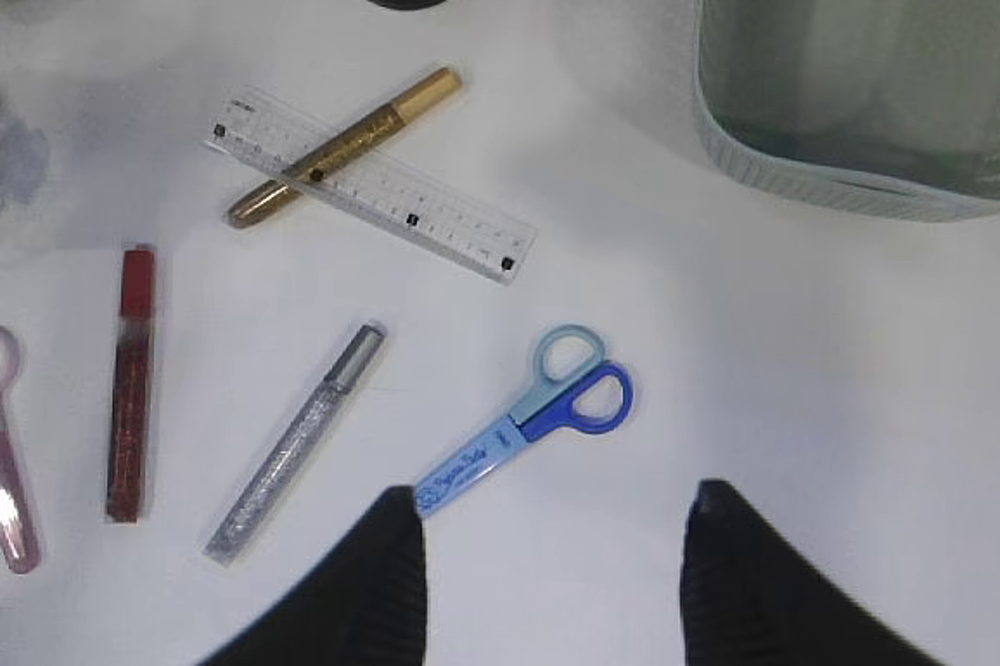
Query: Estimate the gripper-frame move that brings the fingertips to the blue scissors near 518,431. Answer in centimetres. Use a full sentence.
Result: Measured from the fingertips in the gripper frame, the blue scissors near 518,431 lies 1.0 cm to the left, 13.3 cm down and 24.0 cm forward.
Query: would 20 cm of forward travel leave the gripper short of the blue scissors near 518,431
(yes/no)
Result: Yes.
